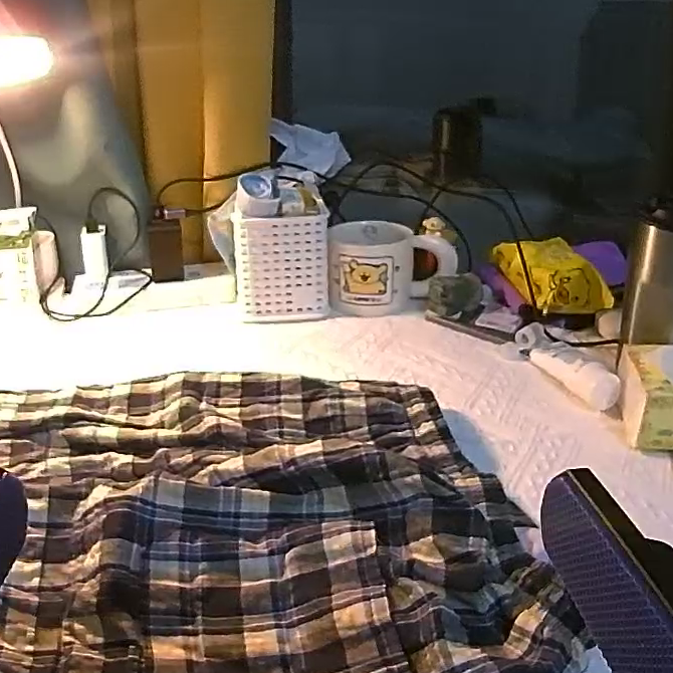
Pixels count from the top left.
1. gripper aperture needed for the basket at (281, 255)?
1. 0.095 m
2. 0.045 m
1
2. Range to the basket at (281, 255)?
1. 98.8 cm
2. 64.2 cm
2
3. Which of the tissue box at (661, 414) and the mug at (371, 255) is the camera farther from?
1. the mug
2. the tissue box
1
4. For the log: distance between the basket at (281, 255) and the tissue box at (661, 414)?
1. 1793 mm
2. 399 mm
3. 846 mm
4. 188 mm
2
